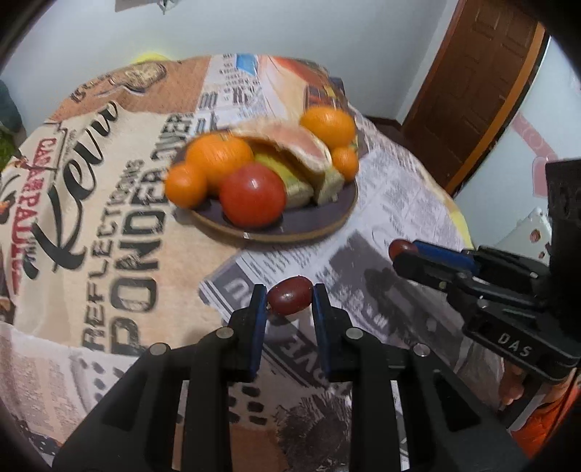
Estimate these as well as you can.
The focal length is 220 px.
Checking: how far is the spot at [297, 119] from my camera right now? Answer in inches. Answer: Around 12 inches.
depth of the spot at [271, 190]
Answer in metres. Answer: The camera is 0.15 metres from the spot at [271, 190].
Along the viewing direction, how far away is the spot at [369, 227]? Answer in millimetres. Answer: I'd estimate 217 millimetres.
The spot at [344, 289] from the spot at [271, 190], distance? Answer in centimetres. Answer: It comes to 9 centimetres.
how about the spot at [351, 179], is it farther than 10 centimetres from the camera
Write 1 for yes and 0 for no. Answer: 1
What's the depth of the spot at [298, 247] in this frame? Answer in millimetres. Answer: The depth is 183 millimetres.
